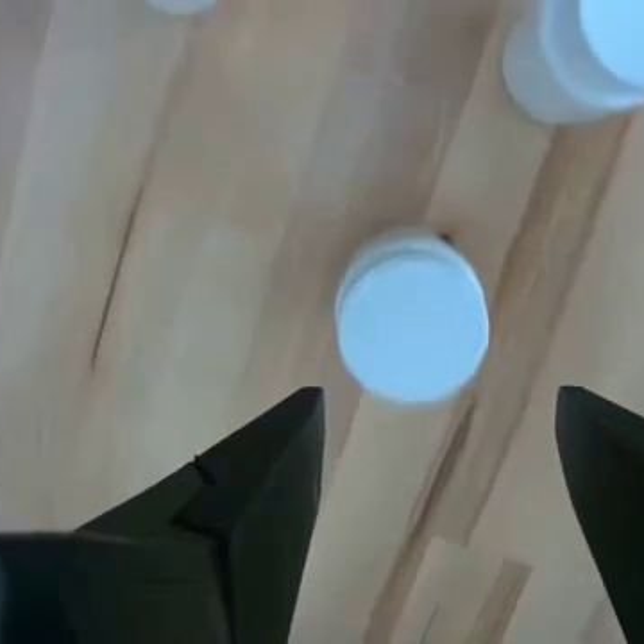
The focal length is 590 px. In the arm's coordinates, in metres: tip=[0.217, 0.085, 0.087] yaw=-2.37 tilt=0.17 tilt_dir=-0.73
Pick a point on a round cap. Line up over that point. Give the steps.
Round cap: pixel (412, 301)
Where the gripper would land: (445, 379)
Error right in the image ≈ -0.007 m
Error up in the image ≈ 0.018 m
Image right, in the arm's axes = (cos(yaw), sin(yaw)) = (cos(-2.37), sin(-2.37)) = (-0.717, -0.697)
Image up, in the arm's axes = (-sin(yaw), cos(yaw)) = (0.697, -0.717)
Move = error right × image right + error up × image up = -0.007 × (-0.717, -0.697) + 0.018 × (0.697, -0.717) = (0.018, -0.008) m
New position = tip + move = (0.217, 0.085) + (0.018, -0.008) = (0.235, 0.077) m
Length of the move = √(0.018² + (-0.008)²) = 0.01970 m
Lined up to begin with (within 0.02 m)? 0.01970 < 0.02, so yes
